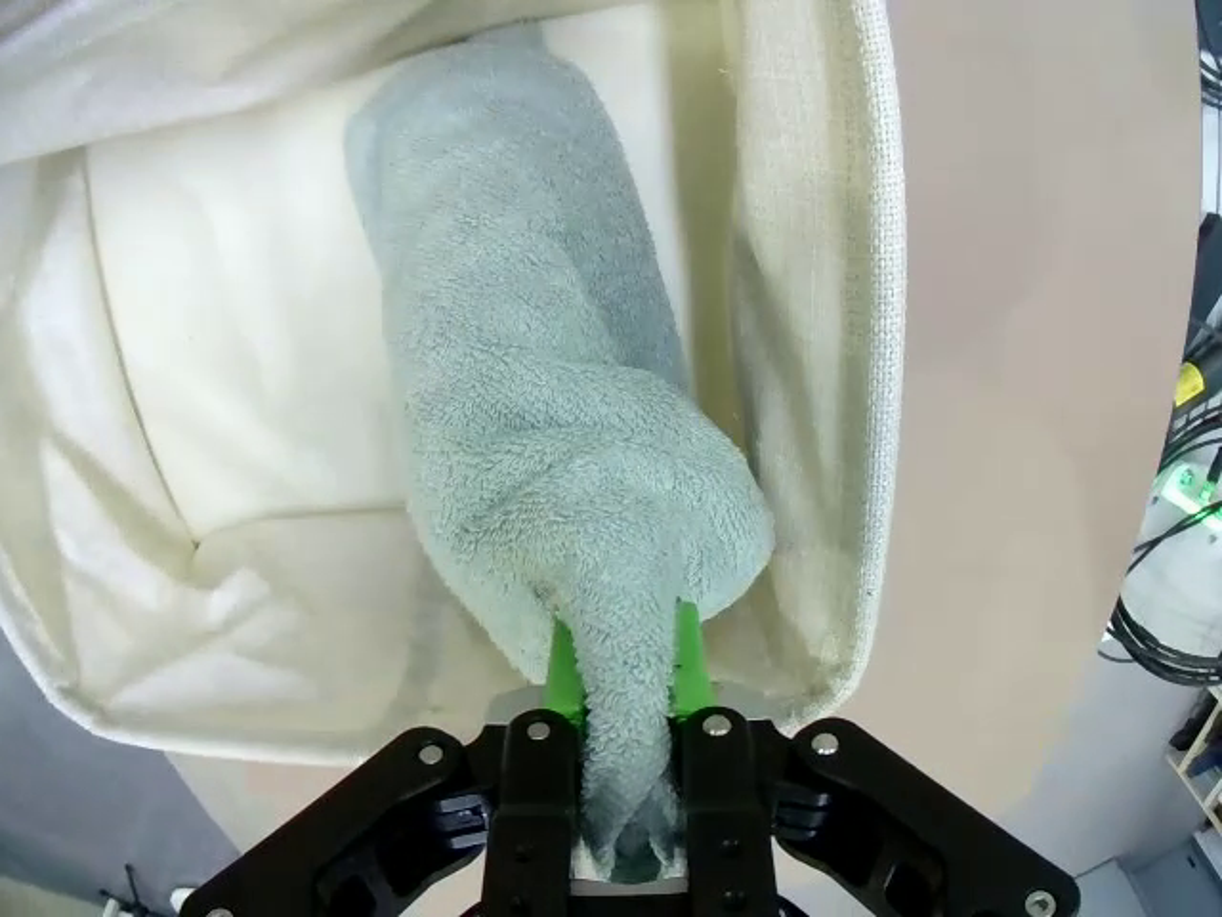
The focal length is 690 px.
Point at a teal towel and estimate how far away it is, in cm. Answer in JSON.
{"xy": [579, 497], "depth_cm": 14.3}
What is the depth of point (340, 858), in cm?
7.9
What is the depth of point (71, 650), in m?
0.20
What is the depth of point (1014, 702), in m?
0.41
